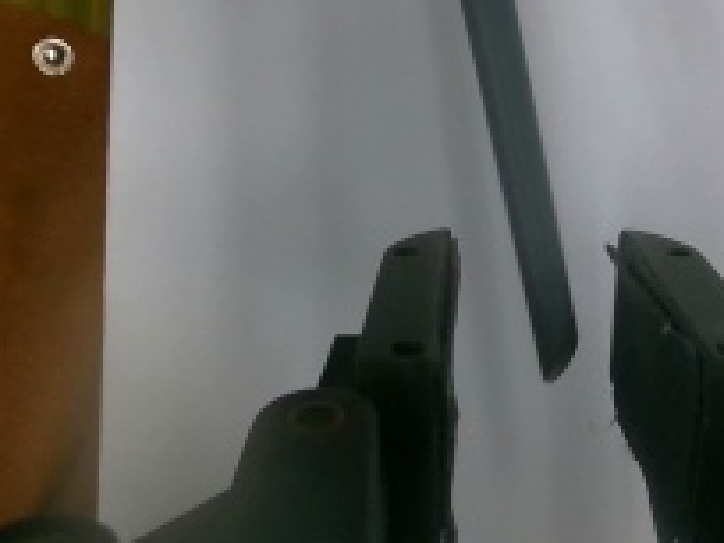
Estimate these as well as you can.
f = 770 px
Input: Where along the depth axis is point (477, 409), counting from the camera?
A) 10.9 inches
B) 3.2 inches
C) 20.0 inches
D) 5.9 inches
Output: D)
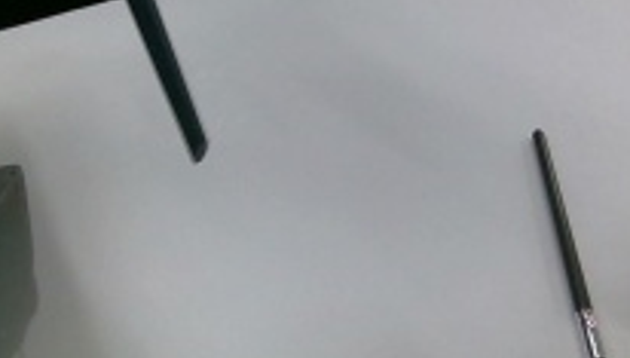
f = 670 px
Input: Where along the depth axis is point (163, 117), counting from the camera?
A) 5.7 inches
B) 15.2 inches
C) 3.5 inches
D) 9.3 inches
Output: B)
